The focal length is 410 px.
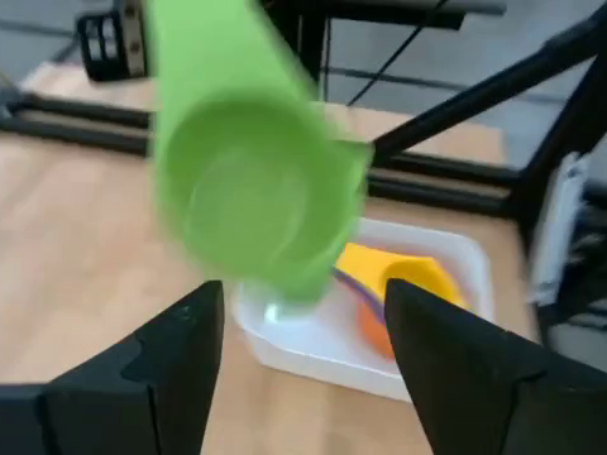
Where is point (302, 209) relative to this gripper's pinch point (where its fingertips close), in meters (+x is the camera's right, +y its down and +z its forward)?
(-0.001, -0.025, 0.011)

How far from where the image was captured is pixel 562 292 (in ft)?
1.891

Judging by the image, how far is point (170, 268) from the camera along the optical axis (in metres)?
0.428

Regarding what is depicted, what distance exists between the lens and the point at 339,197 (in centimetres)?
11.7

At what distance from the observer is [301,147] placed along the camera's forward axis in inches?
4.72

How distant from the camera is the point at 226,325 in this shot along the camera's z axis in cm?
39.4

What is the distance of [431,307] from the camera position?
0.087 m

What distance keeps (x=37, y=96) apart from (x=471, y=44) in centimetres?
244.2

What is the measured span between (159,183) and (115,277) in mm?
350

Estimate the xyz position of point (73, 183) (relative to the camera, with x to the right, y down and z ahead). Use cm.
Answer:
(-29.1, -5.6, 49.4)

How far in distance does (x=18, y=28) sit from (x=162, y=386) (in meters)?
3.231

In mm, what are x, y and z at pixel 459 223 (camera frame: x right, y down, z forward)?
(182, -5, 498)

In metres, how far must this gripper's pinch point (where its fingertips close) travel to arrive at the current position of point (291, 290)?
0.007

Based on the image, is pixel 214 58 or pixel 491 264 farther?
pixel 491 264

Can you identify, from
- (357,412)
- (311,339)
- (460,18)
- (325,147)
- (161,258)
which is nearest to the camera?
(325,147)

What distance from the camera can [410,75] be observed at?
7.144 feet

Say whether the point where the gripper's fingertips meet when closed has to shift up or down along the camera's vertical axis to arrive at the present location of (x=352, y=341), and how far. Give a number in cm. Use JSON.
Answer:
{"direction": "down", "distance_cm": 8.8}

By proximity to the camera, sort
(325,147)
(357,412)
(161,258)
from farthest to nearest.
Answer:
1. (161,258)
2. (357,412)
3. (325,147)

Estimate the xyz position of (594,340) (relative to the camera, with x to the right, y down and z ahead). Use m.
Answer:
(0.424, 0.166, 0.631)

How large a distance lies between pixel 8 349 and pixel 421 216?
0.459m

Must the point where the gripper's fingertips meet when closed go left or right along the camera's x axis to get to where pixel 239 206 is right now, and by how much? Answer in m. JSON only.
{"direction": "left", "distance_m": 0.019}

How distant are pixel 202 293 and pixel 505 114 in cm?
204.0

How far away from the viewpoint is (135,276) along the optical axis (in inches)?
16.50

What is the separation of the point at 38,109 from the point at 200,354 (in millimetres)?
634

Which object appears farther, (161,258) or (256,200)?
(161,258)

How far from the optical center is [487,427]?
0.067 metres
